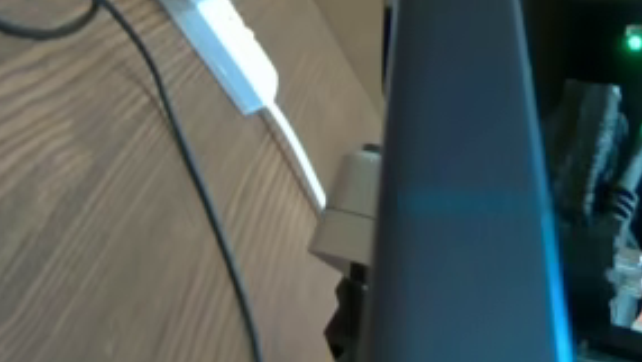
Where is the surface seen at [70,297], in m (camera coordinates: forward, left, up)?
(0.366, 0.118, -0.055)

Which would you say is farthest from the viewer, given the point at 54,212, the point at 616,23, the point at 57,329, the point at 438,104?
the point at 54,212

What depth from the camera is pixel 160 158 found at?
0.475 metres

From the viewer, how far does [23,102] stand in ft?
1.262

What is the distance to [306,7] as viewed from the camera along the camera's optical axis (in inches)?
33.57

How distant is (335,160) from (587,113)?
55.7 centimetres

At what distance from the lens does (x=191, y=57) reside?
56.1 cm

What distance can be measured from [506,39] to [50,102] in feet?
1.173

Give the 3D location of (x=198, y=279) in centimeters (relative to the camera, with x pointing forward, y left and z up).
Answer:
(46.2, 7.3, -6.0)

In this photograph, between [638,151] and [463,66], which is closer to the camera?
[463,66]

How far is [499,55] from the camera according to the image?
8.6cm

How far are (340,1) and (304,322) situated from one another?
18.20 inches

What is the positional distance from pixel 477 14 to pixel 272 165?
0.527 metres

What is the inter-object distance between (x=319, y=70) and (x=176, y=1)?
0.944 feet

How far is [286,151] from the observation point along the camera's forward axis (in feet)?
2.122

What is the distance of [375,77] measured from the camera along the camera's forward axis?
925 mm

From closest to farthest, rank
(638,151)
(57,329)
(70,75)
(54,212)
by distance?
1. (638,151)
2. (57,329)
3. (54,212)
4. (70,75)

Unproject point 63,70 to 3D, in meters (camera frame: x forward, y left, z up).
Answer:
(0.422, 0.143, 0.062)

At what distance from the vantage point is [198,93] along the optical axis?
1.794 feet

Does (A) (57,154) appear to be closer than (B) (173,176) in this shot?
Yes

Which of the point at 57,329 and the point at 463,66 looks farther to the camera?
the point at 57,329

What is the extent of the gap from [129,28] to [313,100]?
28.8 centimetres

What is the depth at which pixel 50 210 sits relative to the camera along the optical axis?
37.5 cm
